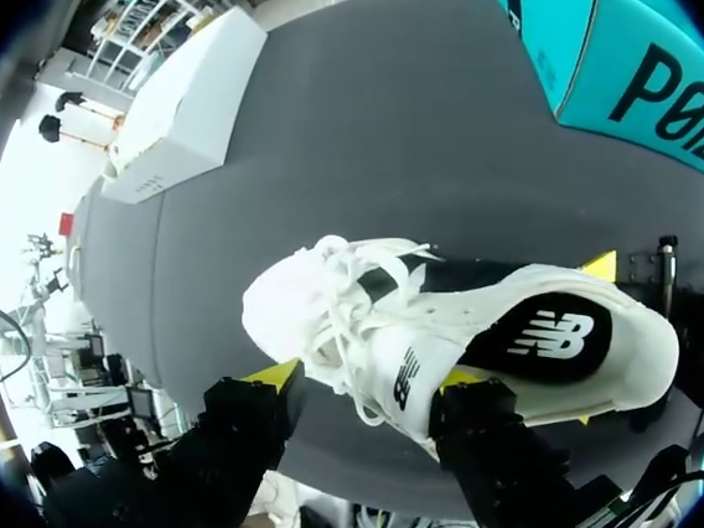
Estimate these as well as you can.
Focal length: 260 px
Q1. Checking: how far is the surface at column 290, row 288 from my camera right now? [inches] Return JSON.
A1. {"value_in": 6.7}

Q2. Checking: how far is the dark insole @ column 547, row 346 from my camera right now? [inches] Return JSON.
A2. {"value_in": 4.9}

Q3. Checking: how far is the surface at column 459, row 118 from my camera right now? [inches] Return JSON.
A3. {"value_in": 7.6}

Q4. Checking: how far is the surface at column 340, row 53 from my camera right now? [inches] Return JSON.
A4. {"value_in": 9.9}

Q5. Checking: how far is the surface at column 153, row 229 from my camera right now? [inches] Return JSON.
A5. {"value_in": 15.1}

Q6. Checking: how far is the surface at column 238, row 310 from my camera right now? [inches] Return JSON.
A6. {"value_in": 10.7}

